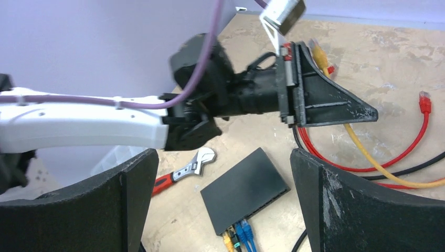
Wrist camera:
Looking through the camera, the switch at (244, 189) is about 432 millimetres away.
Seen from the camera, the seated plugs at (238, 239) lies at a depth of 406 millimetres.
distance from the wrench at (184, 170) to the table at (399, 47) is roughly 524 millimetres
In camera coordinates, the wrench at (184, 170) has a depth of 550 millimetres.
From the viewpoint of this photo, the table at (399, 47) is 441 millimetres away.
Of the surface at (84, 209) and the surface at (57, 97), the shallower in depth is the surface at (84, 209).
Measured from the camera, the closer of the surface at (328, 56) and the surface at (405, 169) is the surface at (405, 169).
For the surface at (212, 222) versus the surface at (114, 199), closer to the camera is the surface at (114, 199).
